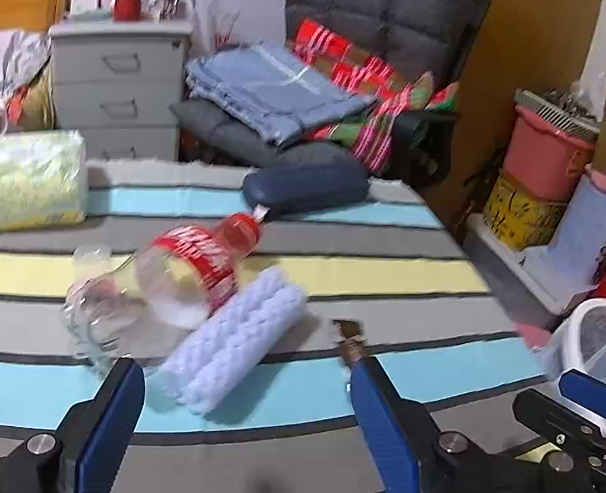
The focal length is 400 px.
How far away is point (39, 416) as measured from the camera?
6.39 inches

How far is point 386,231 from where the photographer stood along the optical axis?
1.303ft

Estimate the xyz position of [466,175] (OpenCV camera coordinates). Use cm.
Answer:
(48.9, -20.9, 109.5)

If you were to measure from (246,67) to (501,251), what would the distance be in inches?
32.73

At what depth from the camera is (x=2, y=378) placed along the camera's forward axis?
0.557 ft

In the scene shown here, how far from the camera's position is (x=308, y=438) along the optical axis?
0.201 m

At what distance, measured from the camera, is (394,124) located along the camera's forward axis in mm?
621

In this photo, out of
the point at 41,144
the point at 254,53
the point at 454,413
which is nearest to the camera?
the point at 454,413

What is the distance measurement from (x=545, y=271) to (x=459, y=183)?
359mm

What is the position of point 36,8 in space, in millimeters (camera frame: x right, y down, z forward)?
(-864, -832, 934)

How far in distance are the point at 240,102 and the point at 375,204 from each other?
37.0 cm

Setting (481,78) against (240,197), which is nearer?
(240,197)

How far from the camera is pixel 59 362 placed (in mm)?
193

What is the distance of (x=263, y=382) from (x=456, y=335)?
164 mm

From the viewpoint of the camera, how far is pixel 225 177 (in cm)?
40.1

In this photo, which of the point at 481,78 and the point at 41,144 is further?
the point at 481,78

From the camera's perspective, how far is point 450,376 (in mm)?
261

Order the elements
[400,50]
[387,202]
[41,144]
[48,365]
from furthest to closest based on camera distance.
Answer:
[400,50] > [387,202] > [41,144] > [48,365]

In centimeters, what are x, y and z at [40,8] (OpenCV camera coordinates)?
(-85.0, -82.8, 94.1)

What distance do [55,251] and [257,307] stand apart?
170mm

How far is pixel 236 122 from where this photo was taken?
67.7cm

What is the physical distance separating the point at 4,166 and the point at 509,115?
1.169m

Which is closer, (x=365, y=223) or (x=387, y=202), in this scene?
(x=365, y=223)
